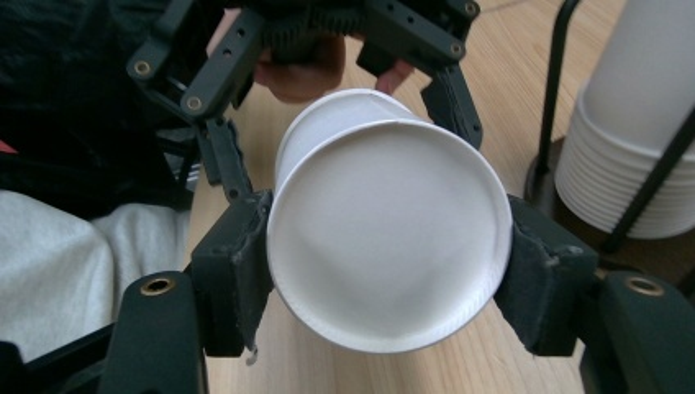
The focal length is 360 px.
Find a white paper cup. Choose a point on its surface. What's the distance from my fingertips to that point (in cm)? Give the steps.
Where the fingertips would meet: at (375, 217), depth ≈ 11.2 cm
White paper cup: at (389, 225), depth ≈ 8.2 cm
Ahead = object depth - fingertip depth = 8.2 - 11.2 = -3.0 cm
Right of the fingertips ≈ 0.1 cm
Down from the fingertips ≈ 0.0 cm
Straight-line distance = √(ahead² + right² + down²) = √((-3.0)² + 0.1² + 0.0²) = 3.0 cm
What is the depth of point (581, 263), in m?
0.068
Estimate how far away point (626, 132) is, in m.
0.157
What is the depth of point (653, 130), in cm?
14.9
